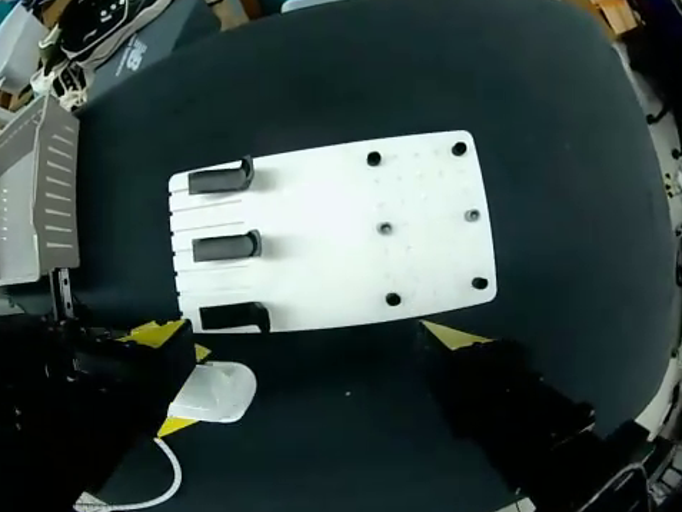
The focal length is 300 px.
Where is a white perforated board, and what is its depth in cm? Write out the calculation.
Location: (325, 271)
Edges: (320, 150), (342, 326)
Apparent size = sqrt((342 - 320)^2 + (326 - 150)^2) = 177 px
Actual size: about 15.6 cm
Depth = focal length * actual size / apparent size = 300 * 15.6 / 177 = 26.4 cm
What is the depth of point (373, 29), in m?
0.280
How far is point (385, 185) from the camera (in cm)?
25.3
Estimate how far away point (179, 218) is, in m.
0.281
